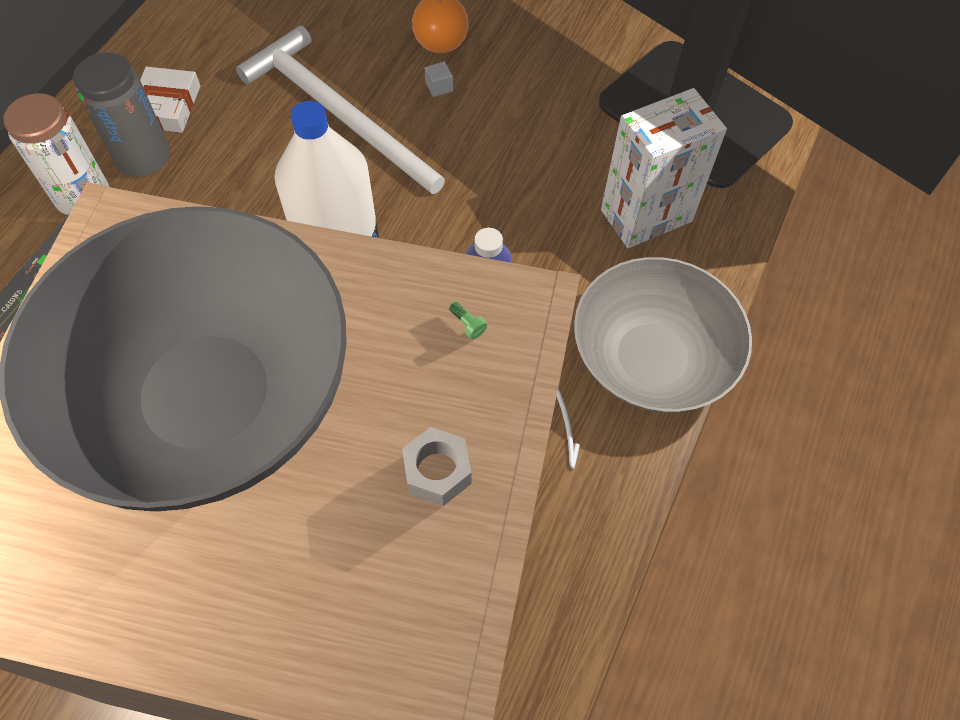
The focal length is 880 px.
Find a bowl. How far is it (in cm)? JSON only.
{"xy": [173, 359], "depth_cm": 57.5}
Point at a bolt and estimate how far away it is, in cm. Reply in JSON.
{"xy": [469, 321], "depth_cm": 58.3}
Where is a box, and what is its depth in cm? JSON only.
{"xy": [661, 166], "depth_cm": 95.4}
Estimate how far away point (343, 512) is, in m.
0.533
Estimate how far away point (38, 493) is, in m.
0.536
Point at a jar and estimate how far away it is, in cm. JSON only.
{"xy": [121, 113], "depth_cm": 102.1}
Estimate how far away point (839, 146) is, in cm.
205.0
